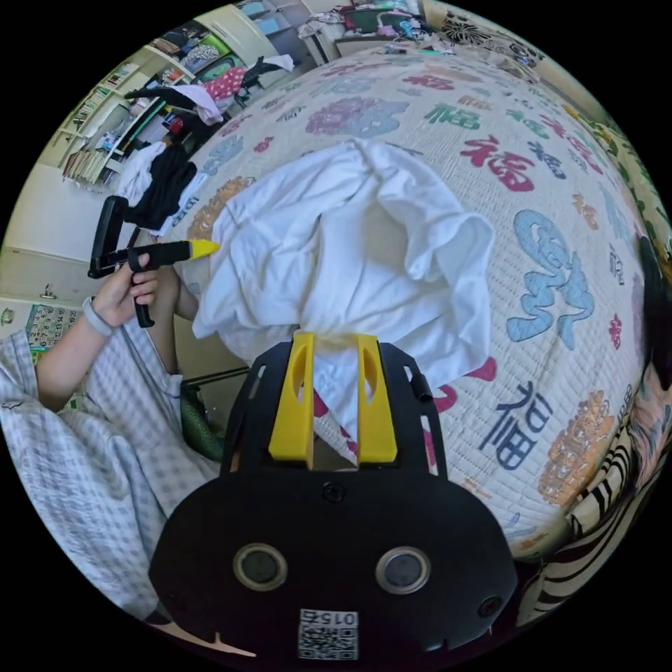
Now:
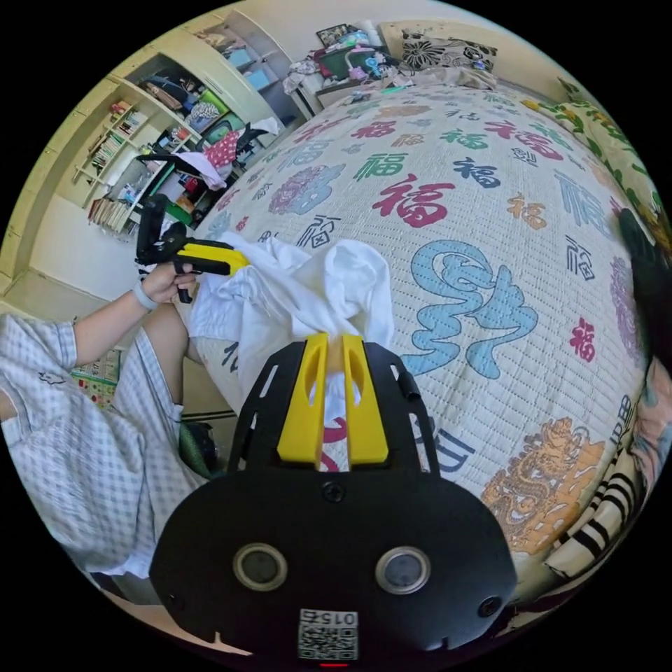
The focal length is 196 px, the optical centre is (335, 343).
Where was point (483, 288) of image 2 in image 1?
[564, 267]
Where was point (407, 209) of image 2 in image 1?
[498, 169]
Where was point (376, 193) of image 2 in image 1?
[460, 141]
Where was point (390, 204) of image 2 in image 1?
[480, 158]
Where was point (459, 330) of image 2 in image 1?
[553, 301]
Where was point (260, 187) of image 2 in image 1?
[286, 110]
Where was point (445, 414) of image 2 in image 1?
[541, 378]
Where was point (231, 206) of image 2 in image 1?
[242, 130]
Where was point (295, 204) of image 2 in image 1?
[350, 127]
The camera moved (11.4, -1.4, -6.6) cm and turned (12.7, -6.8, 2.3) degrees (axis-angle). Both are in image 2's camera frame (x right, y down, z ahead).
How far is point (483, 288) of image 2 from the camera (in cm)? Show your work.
Match in image 1: (564, 267)
Lens distortion: too large to triangulate
Estimated depth ≈ 16.4 cm
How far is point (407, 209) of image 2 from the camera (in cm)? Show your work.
Match in image 1: (498, 169)
Lens distortion: too large to triangulate
Estimated depth ≈ 21.6 cm
